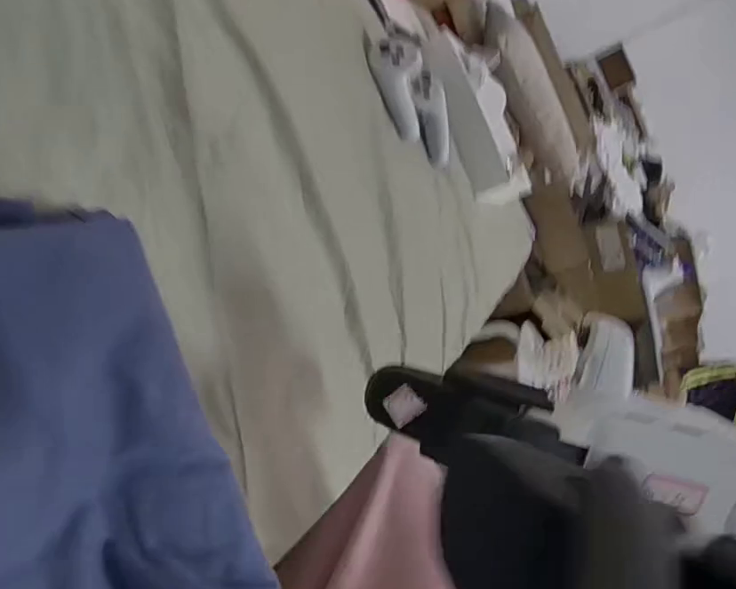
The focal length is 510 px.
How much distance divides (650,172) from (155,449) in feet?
8.924

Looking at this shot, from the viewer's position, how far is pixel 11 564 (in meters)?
0.134

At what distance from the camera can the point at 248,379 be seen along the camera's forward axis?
0.272m

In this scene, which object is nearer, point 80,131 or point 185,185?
point 80,131

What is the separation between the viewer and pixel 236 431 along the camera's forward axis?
0.256 m

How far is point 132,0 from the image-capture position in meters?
0.255

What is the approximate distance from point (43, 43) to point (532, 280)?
1.392 m

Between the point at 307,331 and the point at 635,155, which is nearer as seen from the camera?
the point at 307,331

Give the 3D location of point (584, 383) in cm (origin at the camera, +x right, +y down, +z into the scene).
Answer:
(11.5, 4.8, 25.7)

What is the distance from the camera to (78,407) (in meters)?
0.164

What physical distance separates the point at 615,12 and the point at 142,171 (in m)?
2.812

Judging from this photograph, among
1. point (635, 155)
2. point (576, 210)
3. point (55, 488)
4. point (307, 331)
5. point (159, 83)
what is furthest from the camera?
point (635, 155)

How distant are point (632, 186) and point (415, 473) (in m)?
2.171

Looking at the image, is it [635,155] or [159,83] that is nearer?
[159,83]

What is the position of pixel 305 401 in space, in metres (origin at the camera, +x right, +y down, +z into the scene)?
(-0.037, 0.067, 0.313)

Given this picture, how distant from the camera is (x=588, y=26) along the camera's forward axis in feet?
7.637

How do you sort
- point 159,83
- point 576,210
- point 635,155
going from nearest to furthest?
point 159,83
point 576,210
point 635,155

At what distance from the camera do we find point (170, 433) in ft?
0.640

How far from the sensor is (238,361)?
0.884 feet

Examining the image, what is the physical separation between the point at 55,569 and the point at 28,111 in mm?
202

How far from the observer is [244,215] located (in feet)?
0.987

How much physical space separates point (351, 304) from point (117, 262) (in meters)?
0.215

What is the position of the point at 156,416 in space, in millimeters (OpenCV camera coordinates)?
(-83, 52, 191)
